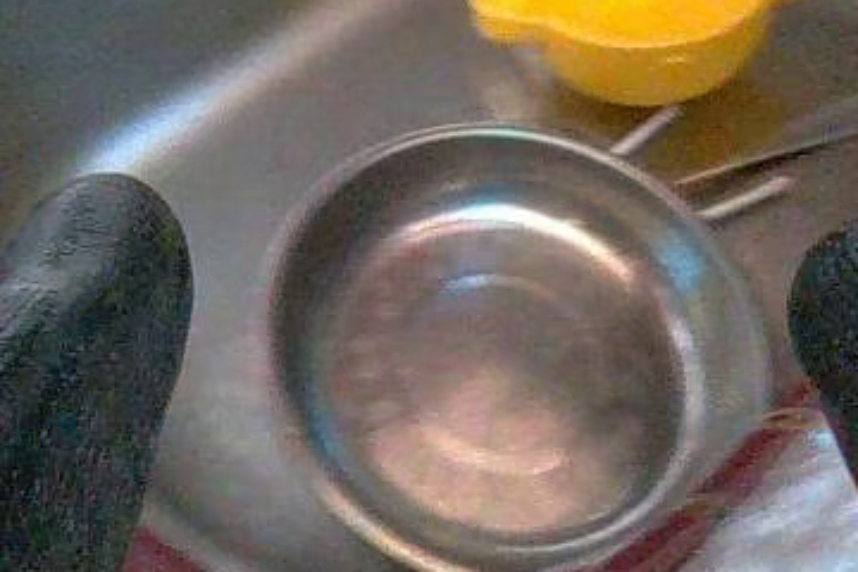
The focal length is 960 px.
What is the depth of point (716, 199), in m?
0.382
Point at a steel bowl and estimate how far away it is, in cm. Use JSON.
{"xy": [501, 344], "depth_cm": 35.2}
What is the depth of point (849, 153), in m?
0.388
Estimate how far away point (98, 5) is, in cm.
38.5
